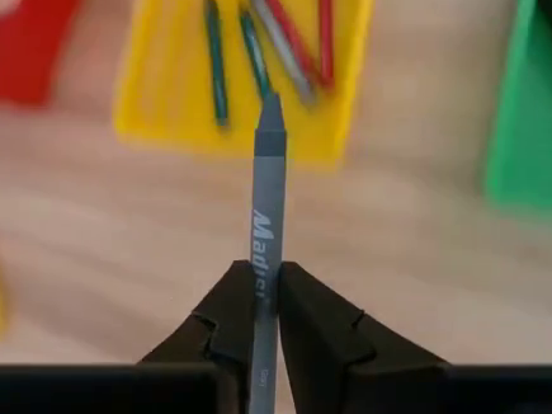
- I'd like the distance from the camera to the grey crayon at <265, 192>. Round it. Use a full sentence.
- The distance between the lens and the grey crayon at <265, 192> is 10 cm.
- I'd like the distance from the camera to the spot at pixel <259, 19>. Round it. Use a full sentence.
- The distance between the lens and the spot at pixel <259, 19> is 25 cm.
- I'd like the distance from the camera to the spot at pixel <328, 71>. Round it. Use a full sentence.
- The distance between the lens and the spot at pixel <328, 71> is 24 cm.
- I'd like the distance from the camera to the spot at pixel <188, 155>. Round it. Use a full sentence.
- The distance between the lens and the spot at pixel <188, 155> is 25 cm.
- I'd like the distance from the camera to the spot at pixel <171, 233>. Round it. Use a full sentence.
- The distance between the lens and the spot at pixel <171, 233> is 25 cm.
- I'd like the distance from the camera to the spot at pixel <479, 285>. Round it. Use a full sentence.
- The distance between the lens and the spot at pixel <479, 285> is 22 cm.
